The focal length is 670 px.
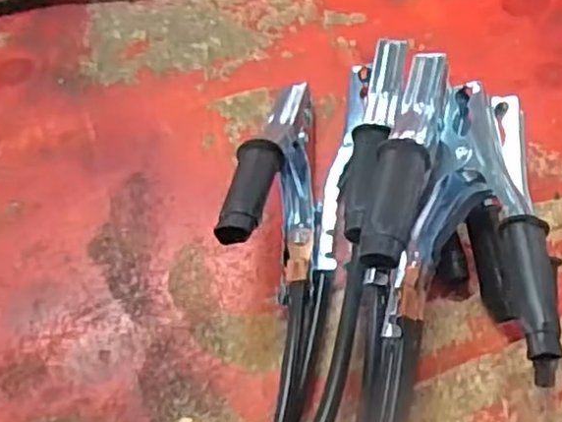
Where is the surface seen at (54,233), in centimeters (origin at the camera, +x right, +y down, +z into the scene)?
(-12.5, 1.1, 39.6)

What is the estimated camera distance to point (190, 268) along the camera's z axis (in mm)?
382

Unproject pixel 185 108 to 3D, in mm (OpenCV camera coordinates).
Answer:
(-59, -66, 432)

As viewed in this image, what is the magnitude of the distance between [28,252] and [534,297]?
0.271 m

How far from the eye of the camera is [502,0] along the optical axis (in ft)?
1.530

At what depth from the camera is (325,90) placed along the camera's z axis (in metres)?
0.434

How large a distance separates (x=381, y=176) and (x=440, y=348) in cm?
11.3

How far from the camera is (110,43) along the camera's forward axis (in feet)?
1.515

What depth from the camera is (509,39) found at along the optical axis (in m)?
0.448

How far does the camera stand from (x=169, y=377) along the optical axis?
0.356 meters

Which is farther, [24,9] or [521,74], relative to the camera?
[24,9]

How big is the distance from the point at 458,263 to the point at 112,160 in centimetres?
21.4

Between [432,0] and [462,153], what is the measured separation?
194 mm

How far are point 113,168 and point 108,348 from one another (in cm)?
10.9

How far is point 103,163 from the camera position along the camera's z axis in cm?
41.9

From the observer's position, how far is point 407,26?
459 mm

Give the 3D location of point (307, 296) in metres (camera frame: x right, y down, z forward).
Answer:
(0.015, 0.044, 0.354)

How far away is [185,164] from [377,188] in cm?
16.1

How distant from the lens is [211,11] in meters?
0.469
